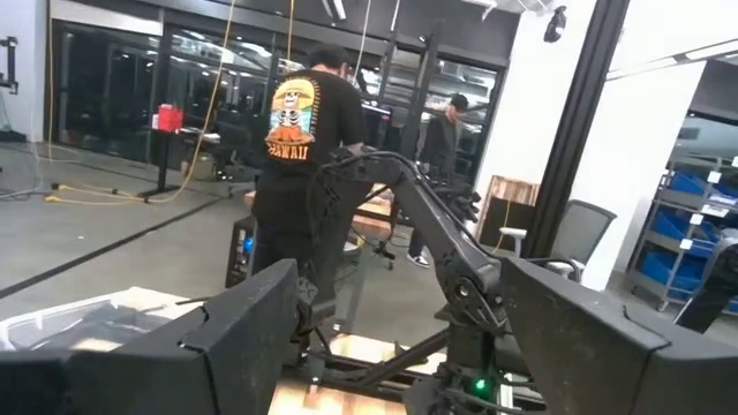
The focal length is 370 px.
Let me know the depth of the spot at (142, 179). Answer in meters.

4.700 meters

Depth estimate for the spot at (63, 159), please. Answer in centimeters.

468.6 centimeters

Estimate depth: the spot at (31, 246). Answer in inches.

104.7 inches

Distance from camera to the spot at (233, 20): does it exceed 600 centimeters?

nope

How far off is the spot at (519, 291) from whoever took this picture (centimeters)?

9.6 centimeters

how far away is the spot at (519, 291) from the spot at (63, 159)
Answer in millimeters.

6085 millimeters

